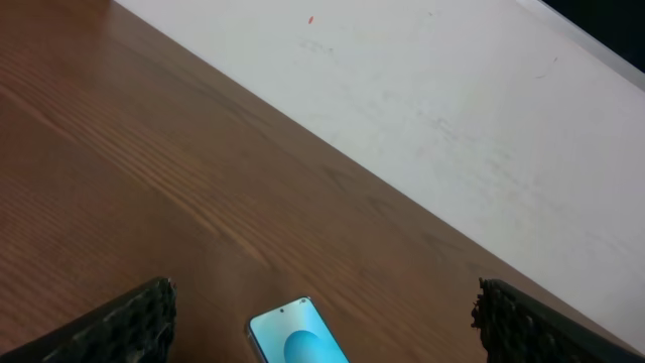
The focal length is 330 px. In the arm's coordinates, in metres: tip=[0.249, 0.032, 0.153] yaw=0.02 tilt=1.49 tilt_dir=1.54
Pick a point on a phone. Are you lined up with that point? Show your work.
Phone: pixel (289, 333)
Spot straight below the gripper: below the image
Error right in the image ≈ 0.060 m
Error up in the image ≈ 0.096 m
Image right, in the arm's axes = (cos(yaw), sin(yaw)) = (cos(0.02), sin(0.02)) = (1.000, 0.020)
Image up, in the arm's axes = (-sin(yaw), cos(yaw)) = (-0.020, 1.000)
Move = error right × image right + error up × image up = 0.060 × (1.000, 0.020) + 0.096 × (-0.020, 1.000) = (0.058, 0.097) m
Goal = tip + move = (0.249, 0.032) + (0.058, 0.097) = (0.307, 0.129) m
Distance to move = √(0.058² + 0.097²) = 0.113 m
Lined up (within 0.02 m)? 0.113 ≥ 0.02, so no
